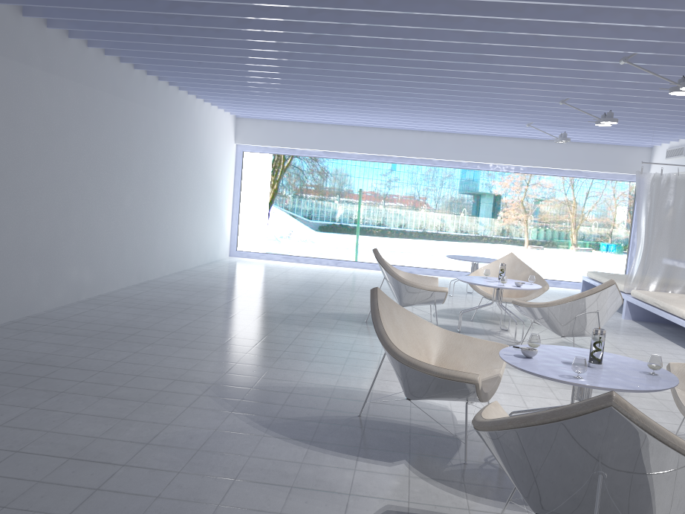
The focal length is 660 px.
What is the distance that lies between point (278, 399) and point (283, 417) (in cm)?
31

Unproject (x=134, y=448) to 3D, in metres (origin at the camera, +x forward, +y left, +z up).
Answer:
(3.07, 0.97, -0.90)

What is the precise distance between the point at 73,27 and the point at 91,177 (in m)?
1.55

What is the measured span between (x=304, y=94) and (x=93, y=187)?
2.87m

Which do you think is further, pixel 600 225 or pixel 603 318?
pixel 600 225

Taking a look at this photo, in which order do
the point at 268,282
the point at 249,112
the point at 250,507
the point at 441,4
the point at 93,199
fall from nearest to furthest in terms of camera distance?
the point at 250,507
the point at 441,4
the point at 93,199
the point at 268,282
the point at 249,112

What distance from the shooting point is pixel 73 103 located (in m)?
6.13

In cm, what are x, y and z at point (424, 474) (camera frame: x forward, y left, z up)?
(305, -38, -101)

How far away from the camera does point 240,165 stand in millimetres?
11727

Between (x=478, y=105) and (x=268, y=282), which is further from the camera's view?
(x=268, y=282)

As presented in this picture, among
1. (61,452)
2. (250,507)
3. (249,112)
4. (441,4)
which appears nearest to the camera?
(250,507)

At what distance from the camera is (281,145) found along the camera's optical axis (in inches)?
452

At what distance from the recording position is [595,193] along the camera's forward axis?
499 inches

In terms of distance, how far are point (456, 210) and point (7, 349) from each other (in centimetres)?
970

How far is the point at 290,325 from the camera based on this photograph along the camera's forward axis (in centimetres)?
621

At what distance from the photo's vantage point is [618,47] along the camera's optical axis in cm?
478

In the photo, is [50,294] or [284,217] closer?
[50,294]

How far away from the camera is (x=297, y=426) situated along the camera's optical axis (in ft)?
11.6

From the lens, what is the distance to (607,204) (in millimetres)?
12674

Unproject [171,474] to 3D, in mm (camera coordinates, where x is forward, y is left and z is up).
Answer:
(2831, 738, -938)

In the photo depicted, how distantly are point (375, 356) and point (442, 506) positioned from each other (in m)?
2.53

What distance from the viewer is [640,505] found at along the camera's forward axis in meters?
2.06

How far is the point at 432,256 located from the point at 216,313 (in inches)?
288
